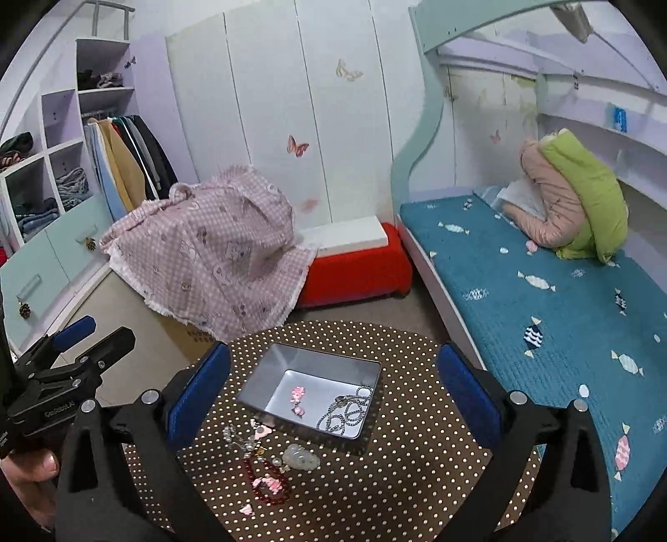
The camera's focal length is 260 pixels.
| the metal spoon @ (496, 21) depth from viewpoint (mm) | no metal spoon visible |
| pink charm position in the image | (297, 400) |
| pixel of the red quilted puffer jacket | no red quilted puffer jacket visible |
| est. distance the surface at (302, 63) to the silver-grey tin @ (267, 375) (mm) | 1409 |
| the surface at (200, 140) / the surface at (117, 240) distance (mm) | 758 |
